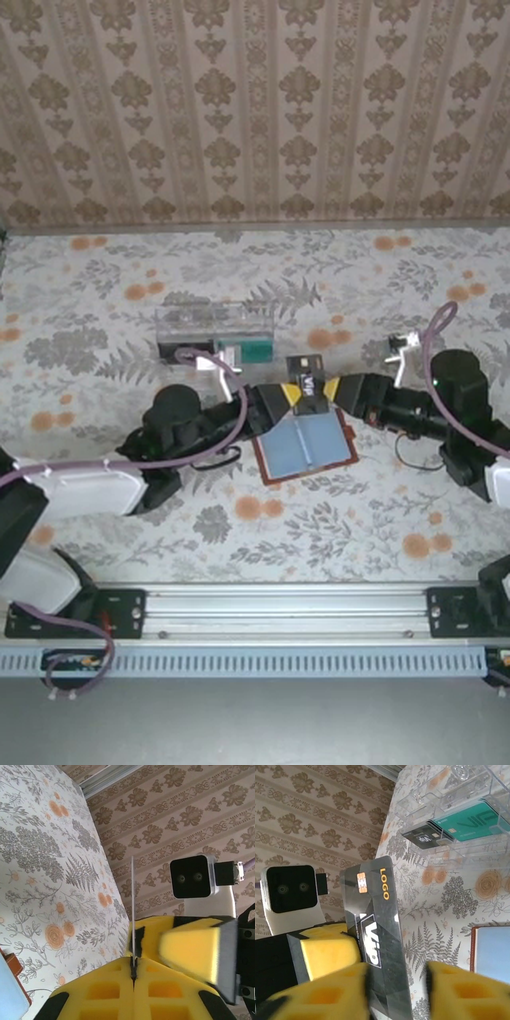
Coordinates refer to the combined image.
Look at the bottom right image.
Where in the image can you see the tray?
(490,787)

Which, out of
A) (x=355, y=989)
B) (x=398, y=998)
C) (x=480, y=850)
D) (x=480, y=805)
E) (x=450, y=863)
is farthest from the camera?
(x=450, y=863)

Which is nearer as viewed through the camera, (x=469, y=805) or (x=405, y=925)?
(x=469, y=805)

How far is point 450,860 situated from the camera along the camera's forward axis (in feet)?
1.144

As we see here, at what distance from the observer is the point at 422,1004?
1.073ft

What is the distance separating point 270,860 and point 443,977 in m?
0.721

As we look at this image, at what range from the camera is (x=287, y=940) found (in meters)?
0.171

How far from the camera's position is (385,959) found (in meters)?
0.106

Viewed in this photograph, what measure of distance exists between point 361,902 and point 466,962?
0.699 feet

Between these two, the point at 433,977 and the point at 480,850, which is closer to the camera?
the point at 433,977

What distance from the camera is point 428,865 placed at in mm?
412

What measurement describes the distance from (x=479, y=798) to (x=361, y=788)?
64.1cm

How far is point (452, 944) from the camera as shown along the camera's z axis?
300 mm

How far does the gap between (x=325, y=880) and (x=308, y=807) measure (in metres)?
0.583

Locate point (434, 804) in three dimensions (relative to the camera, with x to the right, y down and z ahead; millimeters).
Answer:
(108, -183, 423)

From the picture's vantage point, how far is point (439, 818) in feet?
0.891

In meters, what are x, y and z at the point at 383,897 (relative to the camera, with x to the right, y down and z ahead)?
(0.001, 0.002, 0.102)

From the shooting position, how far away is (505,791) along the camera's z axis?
0.910ft

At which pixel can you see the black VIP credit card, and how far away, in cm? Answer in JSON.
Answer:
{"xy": [375, 935], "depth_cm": 11.1}
